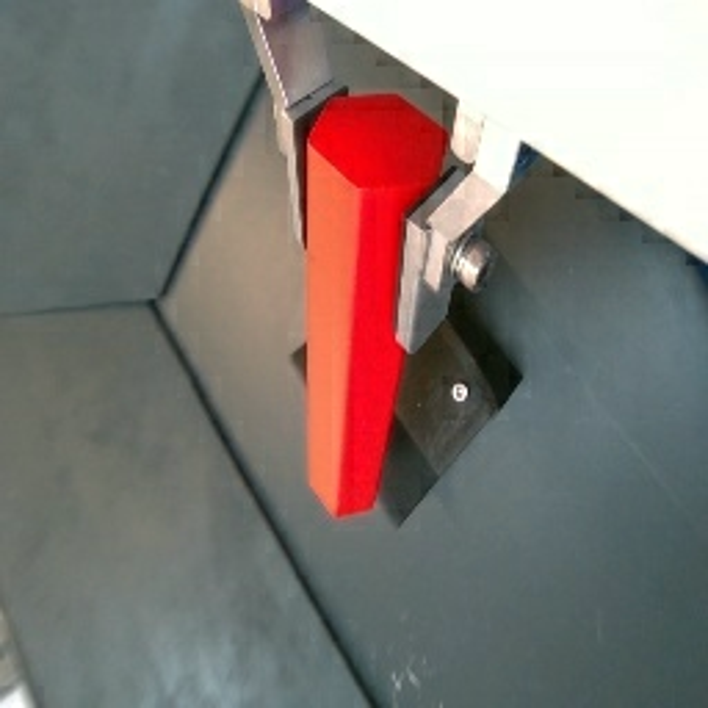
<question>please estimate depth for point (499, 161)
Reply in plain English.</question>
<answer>91 mm from the camera.</answer>
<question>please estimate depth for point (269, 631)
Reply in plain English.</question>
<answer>359 mm from the camera.</answer>
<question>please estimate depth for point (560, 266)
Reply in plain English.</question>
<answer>260 mm from the camera.</answer>
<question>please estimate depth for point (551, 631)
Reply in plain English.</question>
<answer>281 mm from the camera.</answer>
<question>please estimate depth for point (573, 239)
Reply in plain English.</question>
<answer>255 mm from the camera.</answer>
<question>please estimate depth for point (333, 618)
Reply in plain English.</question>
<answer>370 mm from the camera.</answer>
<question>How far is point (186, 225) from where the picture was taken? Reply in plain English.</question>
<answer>About 404 mm.</answer>
